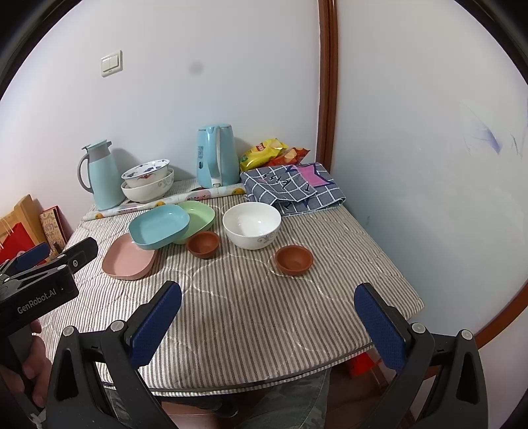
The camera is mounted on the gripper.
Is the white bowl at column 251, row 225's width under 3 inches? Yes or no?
no

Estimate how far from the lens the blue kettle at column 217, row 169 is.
around 21.9 inches

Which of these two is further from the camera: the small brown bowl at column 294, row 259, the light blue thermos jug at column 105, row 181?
the light blue thermos jug

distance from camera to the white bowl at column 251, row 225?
around 18.4 inches

